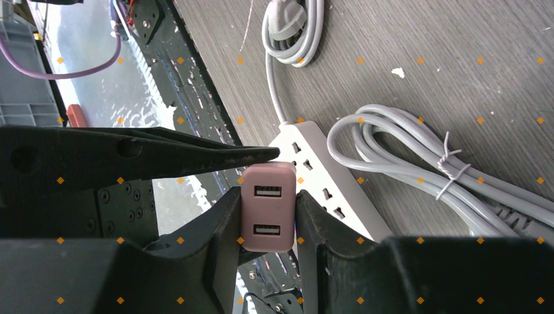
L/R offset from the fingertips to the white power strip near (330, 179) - right: 5 cm
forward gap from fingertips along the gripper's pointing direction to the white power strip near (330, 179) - 6 cm
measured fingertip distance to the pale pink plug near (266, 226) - 2 cm
